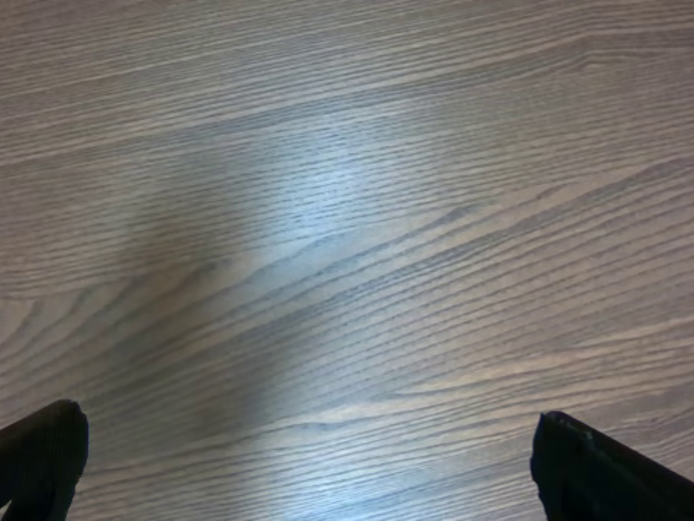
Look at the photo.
> Tell me the distance from the viewpoint to the spot at 203,39.
Somewhere near 30.7 centimeters.
> Please tell me the depth of the spot at 619,485 as seen from the camera.
Close to 7.3 centimeters.
> depth from camera for the spot at 545,294
Close to 35.9 centimeters.
